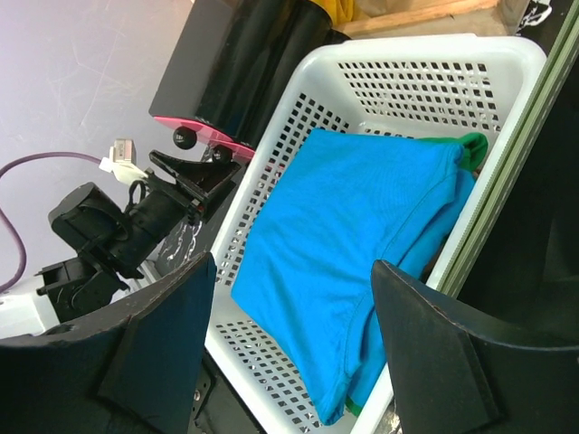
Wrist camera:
Operator: From fingertips to the small black knob at (184,136), what's the distance? (in centimetres)
Robot: Approx. 35 cm.
Operator: How far is the basket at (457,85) from the end of the gripper fingers? (in centimetres)
Robot: Approx. 25 cm.
